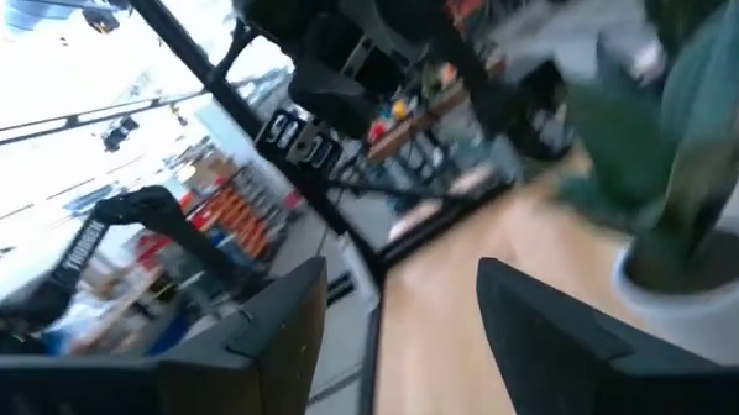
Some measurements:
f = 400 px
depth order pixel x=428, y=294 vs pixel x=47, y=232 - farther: Pixel x=47, y=232.
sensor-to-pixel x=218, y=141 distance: 452 cm.
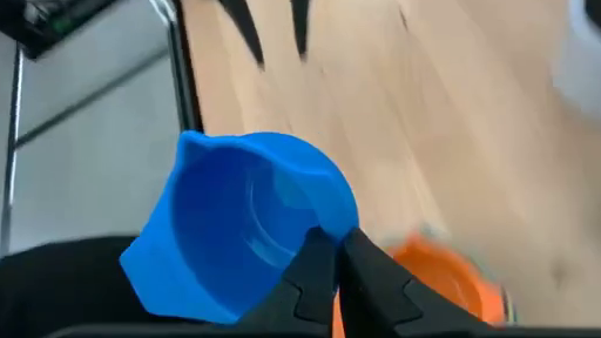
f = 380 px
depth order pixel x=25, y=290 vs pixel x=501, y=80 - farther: Pixel x=25, y=290.
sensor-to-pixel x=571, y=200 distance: 26 cm.
